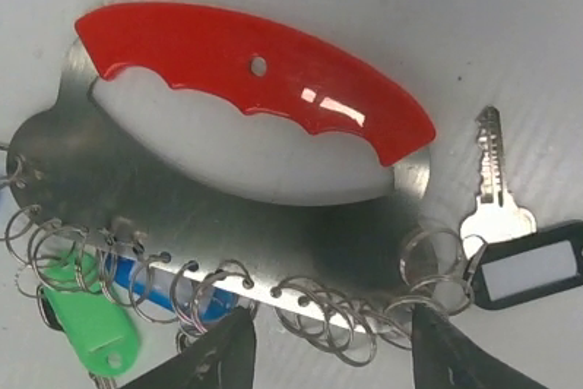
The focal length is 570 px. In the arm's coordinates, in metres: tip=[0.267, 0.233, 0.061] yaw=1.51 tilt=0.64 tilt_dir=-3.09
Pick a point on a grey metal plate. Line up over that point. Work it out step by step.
Grey metal plate: at (309, 239)
Spot straight below the gripper: (346, 271)
Offset right in the picture ≈ -0.013 m
Offset up in the picture ≈ 0.011 m
Picture right, in the arm's axes = (cos(yaw), sin(yaw)) = (cos(1.51), sin(1.51)) = (0.061, 0.998)
Picture up, in the arm's axes = (-sin(yaw), cos(yaw)) = (-0.998, 0.061)
Move = offset right * picture right + offset up * picture up = -0.013 * (0.061, 0.998) + 0.011 * (-0.998, 0.061) = (-0.012, -0.012) m
Target = tip + move = (0.267, 0.233) + (-0.012, -0.012) = (0.255, 0.221) m
Length of the move = sqrt((-0.012)^2 + (-0.012)^2) = 0.017 m
Lined up before moving (within 0.02 m)? 0.017 < 0.02, so yes
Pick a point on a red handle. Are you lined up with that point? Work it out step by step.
Red handle: at (256, 62)
Spot straight below the gripper: (346, 271)
Offset right in the picture ≈ -0.027 m
Offset up in the picture ≈ 0.068 m
Picture right, in the arm's axes = (cos(yaw), sin(yaw)) = (cos(1.51), sin(1.51)) = (0.061, 0.998)
Picture up, in the arm's axes = (-sin(yaw), cos(yaw)) = (-0.998, 0.061)
Move = offset right * picture right + offset up * picture up = -0.027 * (0.061, 0.998) + 0.068 * (-0.998, 0.061) = (-0.070, -0.023) m
Target = tip + move = (0.267, 0.233) + (-0.070, -0.023) = (0.197, 0.210) m
Length of the move = sqrt((-0.070)^2 + (-0.023)^2) = 0.074 m
Lined up (within 0.02 m)? 0.074 >= 0.02, so no
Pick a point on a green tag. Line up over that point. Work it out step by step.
Green tag: at (100, 325)
Spot straight below the gripper: (346, 271)
Offset right in the picture ≈ -0.089 m
Offset up in the picture ≈ -0.020 m
Picture right, in the arm's axes = (cos(yaw), sin(yaw)) = (cos(1.51), sin(1.51)) = (0.061, 0.998)
Picture up, in the arm's axes = (-sin(yaw), cos(yaw)) = (-0.998, 0.061)
Move = offset right * picture right + offset up * picture up = -0.089 * (0.061, 0.998) + (-0.020) * (-0.998, 0.061) = (0.015, -0.090) m
Target = tip + move = (0.267, 0.233) + (0.015, -0.090) = (0.282, 0.143) m
Length of the move = sqrt(0.015^2 + (-0.090)^2) = 0.091 m
Lined up before moving (within 0.02 m)? 0.091 >= 0.02, so no
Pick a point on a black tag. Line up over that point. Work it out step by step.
Black tag: at (539, 265)
Spot straight below the gripper: (346, 271)
Offset right in the picture ≈ 0.065 m
Offset up in the picture ≈ 0.003 m
Picture right, in the arm's axes = (cos(yaw), sin(yaw)) = (cos(1.51), sin(1.51)) = (0.061, 0.998)
Picture up, in the arm's axes = (-sin(yaw), cos(yaw)) = (-0.998, 0.061)
Move = offset right * picture right + offset up * picture up = 0.065 * (0.061, 0.998) + 0.003 * (-0.998, 0.061) = (0.001, 0.065) m
Target = tip + move = (0.267, 0.233) + (0.001, 0.065) = (0.268, 0.298) m
Length of the move = sqrt(0.001^2 + 0.065^2) = 0.065 m
Lined up before moving (within 0.02 m)? 0.065 >= 0.02, so no
